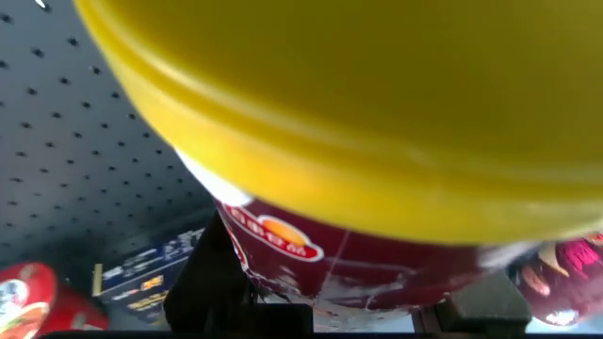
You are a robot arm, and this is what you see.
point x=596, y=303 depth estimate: 24.7 cm
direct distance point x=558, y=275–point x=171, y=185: 38.8 cm
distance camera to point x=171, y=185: 35.7 cm
